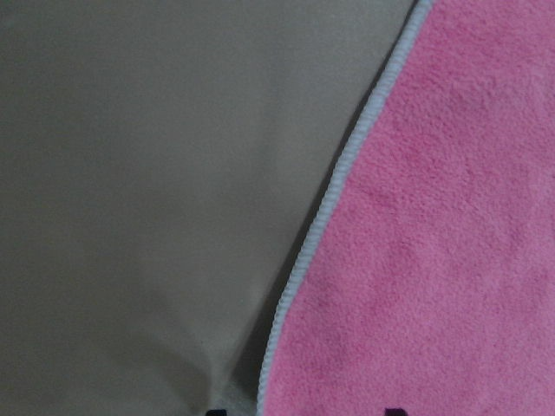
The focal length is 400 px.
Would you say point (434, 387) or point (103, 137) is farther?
point (434, 387)

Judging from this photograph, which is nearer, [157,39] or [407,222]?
[157,39]

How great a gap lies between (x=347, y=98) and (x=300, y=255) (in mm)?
66

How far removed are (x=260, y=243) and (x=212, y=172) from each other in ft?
0.110

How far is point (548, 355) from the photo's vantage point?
208 mm

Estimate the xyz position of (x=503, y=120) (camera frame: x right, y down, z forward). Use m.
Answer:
(0.103, -0.041, 0.183)

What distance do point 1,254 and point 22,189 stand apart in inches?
0.91

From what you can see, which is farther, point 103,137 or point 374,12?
point 374,12

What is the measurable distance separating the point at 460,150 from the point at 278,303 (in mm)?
104

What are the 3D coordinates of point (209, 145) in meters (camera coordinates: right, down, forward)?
(-0.025, -0.024, 0.150)

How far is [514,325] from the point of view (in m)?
0.199

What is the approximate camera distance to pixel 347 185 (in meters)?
0.165

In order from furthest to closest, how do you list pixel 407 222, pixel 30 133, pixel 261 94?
pixel 407 222
pixel 261 94
pixel 30 133

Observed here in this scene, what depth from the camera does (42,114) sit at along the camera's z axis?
0.133 meters

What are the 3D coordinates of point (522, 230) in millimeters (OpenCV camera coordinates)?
(118, 10, 194)

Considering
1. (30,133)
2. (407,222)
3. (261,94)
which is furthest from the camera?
(407,222)

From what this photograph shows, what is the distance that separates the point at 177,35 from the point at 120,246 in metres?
0.078

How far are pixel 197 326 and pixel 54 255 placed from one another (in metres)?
0.057

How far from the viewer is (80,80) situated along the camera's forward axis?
0.135 metres

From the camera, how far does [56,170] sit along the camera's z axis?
13.6cm

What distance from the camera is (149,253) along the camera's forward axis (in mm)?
148

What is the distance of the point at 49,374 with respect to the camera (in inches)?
5.62

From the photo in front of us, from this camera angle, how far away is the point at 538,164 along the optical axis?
19.2 centimetres
